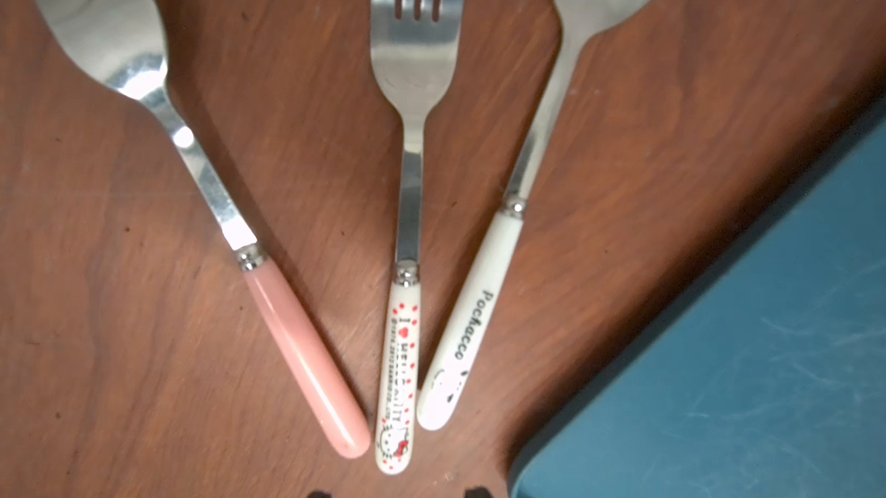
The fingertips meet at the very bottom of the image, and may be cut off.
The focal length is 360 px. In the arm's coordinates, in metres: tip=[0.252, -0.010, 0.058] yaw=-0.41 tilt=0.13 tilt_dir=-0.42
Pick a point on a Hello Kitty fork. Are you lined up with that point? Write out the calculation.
Hello Kitty fork: pixel (398, 377)
Going straight down, the gripper lands at: (391, 393)
Offset right in the image ≈ 0.003 m
Offset up in the image ≈ 0.006 m
Image right, in the arm's axes = (cos(yaw), sin(yaw)) = (cos(-0.41), sin(-0.41)) = (0.917, -0.399)
Image up, in the arm's axes = (-sin(yaw), cos(yaw)) = (0.399, 0.917)
Move = offset right · image right + offset up · image up = 0.003 · (0.917, -0.399) + 0.006 · (0.399, 0.917) = (0.005, 0.004) m
Target = tip + move = (0.252, -0.010) + (0.005, 0.004) = (0.257, -0.006) m
Distance to move = √(0.005² + 0.004²) = 0.006 m
Lined up (within 0.02 m)? 0.006 < 0.02, so yes
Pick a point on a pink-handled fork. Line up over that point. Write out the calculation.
Pink-handled fork: pixel (304, 366)
Going straight down, the gripper lands at: (391, 393)
Offset right in the image ≈ -0.028 m
Offset up in the image ≈ 0.013 m
Image right, in the arm's axes = (cos(yaw), sin(yaw)) = (cos(-0.41), sin(-0.41)) = (0.917, -0.399)
Image up, in the arm's axes = (-sin(yaw), cos(yaw)) = (0.399, 0.917)
Move = offset right · image right + offset up · image up = -0.028 · (0.917, -0.399) + 0.013 · (0.399, 0.917) = (-0.020, 0.023) m
Target = tip + move = (0.252, -0.010) + (-0.020, 0.023) = (0.232, 0.013) m
Distance to move = √((-0.020)² + 0.023²) = 0.030 m
Lined up to begin with (within 0.02 m)? 0.030 ≥ 0.02, so no
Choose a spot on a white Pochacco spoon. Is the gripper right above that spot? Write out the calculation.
White Pochacco spoon: pixel (467, 328)
Going straight down, the gripper lands at: (391, 393)
Offset right in the image ≈ 0.025 m
Offset up in the image ≈ 0.024 m
Image right, in the arm's axes = (cos(yaw), sin(yaw)) = (cos(-0.41), sin(-0.41)) = (0.917, -0.399)
Image up, in the arm's axes = (-sin(yaw), cos(yaw)) = (0.399, 0.917)
Move = offset right · image right + offset up · image up = 0.025 · (0.917, -0.399) + 0.024 · (0.399, 0.917) = (0.033, 0.012) m
Target = tip + move = (0.252, -0.010) + (0.033, 0.012) = (0.285, 0.002) m
Distance to move = √(0.033² + 0.012²) = 0.035 m
Lined up (within 0.02 m)? 0.035 ≥ 0.02, so no
